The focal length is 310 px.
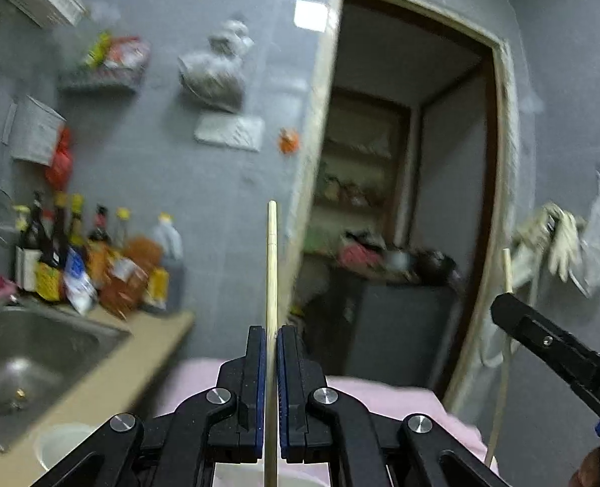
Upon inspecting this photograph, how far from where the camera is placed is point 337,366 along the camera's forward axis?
134.6 cm

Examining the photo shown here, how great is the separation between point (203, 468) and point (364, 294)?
4.055 feet

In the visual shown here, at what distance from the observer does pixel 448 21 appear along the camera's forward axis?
877 mm

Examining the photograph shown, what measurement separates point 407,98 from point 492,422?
2112mm

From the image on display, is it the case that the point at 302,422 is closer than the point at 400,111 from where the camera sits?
Yes

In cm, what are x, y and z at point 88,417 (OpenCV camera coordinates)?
(-26.1, 22.0, 27.4)

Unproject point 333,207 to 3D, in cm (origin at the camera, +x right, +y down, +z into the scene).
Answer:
(23.9, -25.5, 220.1)

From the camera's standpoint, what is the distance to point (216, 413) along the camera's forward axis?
7.1 cm

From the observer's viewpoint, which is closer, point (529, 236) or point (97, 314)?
point (97, 314)

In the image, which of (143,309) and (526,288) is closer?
(143,309)

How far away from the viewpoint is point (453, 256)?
1431 mm

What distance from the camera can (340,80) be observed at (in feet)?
6.591

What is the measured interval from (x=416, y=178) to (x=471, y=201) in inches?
28.06

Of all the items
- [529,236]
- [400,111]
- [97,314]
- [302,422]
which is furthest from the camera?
[400,111]

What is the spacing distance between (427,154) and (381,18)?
92.6cm

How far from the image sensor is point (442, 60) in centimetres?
152.4

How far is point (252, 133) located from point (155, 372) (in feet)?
2.059

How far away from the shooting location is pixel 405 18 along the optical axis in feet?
3.089

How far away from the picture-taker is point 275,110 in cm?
79.6

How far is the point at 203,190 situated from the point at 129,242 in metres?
0.243

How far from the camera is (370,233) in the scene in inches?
87.21

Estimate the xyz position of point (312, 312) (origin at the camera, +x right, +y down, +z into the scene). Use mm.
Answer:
(76, 413, 1831)

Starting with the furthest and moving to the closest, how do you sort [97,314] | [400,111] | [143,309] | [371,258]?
[400,111] > [371,258] > [143,309] > [97,314]
